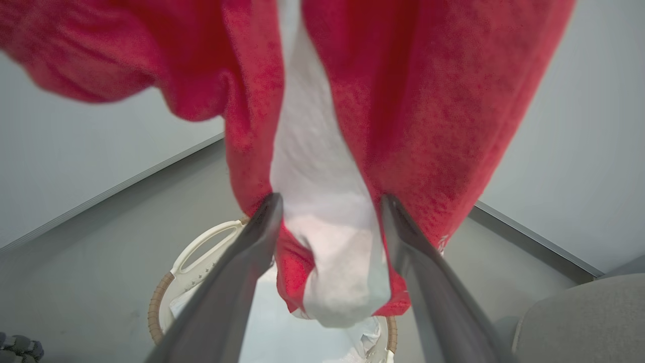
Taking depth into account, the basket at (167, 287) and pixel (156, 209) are 12.0 in apart.
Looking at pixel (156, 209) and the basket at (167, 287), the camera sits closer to the basket at (167, 287).
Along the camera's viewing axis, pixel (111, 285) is 17.8 in out.
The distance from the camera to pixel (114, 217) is 21.5 in.
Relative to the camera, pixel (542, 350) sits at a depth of 11.7 in.
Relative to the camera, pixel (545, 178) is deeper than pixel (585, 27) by 5.5 in.
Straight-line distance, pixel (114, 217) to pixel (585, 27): 37.0 in.
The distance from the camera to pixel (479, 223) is 25.1 in.
